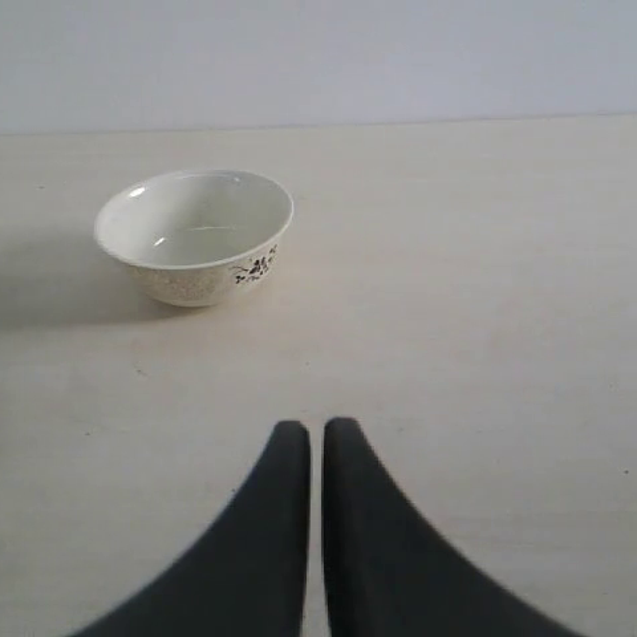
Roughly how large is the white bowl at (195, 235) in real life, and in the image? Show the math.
Real size ≈ 11.0 cm
Opposite edges: (96, 238), (280, 238)
Apparent size = 280 − 96 = 184 px
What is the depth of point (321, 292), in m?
0.437
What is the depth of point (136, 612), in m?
0.062
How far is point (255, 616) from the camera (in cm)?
6.1
